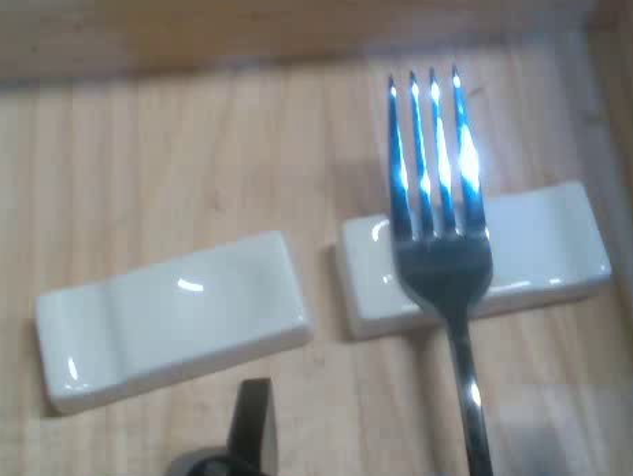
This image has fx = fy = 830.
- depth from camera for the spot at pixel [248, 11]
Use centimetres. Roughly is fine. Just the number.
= 26
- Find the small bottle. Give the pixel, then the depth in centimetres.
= Not found.
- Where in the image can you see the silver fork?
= [445, 262]
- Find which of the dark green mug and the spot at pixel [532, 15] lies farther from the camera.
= No dark green mug visible.
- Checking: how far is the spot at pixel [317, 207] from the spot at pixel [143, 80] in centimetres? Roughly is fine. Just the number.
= 8
